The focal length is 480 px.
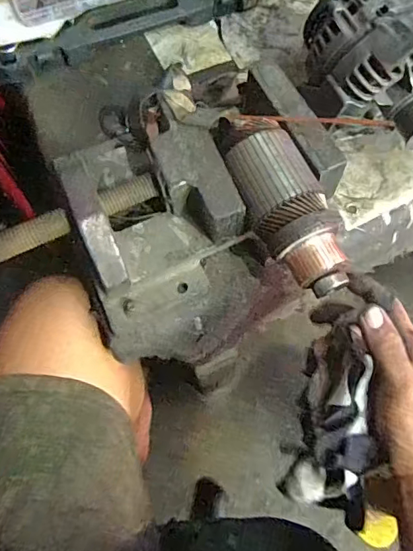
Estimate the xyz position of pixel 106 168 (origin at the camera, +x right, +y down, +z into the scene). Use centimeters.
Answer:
(-10.4, -11.6, 49.9)

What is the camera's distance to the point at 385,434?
39.2 cm

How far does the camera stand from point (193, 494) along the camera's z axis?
3.068ft

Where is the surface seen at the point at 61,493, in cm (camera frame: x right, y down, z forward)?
(-12.1, 17.3, 47.5)

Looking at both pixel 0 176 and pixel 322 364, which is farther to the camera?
pixel 0 176

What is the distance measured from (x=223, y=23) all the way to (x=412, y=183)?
330mm

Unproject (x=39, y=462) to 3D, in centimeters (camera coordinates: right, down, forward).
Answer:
(-14.0, 14.8, 47.4)

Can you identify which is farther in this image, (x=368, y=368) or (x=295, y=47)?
(x=295, y=47)

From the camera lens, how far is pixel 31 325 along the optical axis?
49.8cm

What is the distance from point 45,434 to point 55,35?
430 millimetres

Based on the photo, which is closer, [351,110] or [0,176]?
[351,110]

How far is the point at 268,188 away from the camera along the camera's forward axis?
41.1cm

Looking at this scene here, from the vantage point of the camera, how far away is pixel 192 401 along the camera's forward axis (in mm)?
986

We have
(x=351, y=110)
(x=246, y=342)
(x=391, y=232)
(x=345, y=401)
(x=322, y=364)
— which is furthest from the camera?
(x=246, y=342)

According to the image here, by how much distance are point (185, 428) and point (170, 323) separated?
542 millimetres

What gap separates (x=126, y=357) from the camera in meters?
0.494

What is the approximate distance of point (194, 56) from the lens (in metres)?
0.587

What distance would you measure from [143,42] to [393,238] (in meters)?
0.400

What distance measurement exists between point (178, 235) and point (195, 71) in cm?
24.8

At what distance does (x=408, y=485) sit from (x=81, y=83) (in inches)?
20.62

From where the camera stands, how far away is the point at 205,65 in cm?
58.4

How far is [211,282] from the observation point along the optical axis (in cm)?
49.0

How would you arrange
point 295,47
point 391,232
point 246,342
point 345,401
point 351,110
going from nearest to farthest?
point 345,401 → point 351,110 → point 391,232 → point 295,47 → point 246,342
